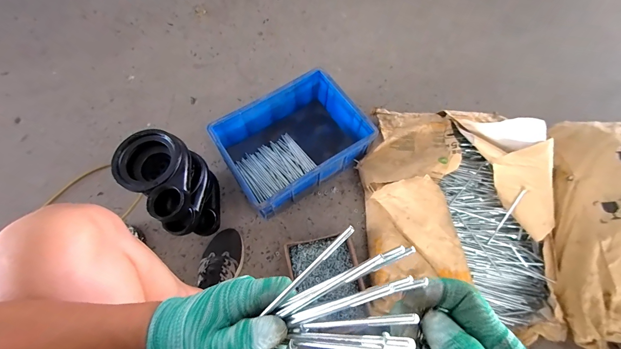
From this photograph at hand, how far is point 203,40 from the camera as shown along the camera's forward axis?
3.456 feet

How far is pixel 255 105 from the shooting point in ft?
2.659

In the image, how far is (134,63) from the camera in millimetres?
1004

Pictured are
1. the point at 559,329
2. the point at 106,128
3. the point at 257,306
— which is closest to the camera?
the point at 257,306

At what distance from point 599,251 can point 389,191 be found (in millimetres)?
469

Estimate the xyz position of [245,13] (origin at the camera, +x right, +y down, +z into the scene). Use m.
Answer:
(-0.261, -0.644, 1.103)

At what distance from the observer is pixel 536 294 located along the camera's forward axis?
0.736 m

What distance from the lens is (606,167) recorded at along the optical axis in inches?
26.92

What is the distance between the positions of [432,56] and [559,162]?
1.798 ft

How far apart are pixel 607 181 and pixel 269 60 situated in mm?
1037

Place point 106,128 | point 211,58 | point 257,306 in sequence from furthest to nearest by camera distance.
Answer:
point 211,58, point 106,128, point 257,306

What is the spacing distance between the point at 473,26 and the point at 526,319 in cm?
103.2

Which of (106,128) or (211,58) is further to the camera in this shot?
(211,58)

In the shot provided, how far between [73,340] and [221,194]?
0.611 metres

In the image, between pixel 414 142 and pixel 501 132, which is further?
pixel 414 142

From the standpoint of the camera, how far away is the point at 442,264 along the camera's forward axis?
70.8 cm

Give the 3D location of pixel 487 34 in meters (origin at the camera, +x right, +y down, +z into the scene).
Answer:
(0.690, -0.547, 1.085)

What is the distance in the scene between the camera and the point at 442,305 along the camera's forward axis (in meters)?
0.203

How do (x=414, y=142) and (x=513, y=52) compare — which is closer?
(x=414, y=142)

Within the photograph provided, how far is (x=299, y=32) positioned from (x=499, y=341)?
1126 millimetres

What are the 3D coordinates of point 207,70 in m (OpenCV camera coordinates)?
(-0.374, -0.378, 1.006)

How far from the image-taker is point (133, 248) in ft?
1.289

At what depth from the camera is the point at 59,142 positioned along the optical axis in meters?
0.884
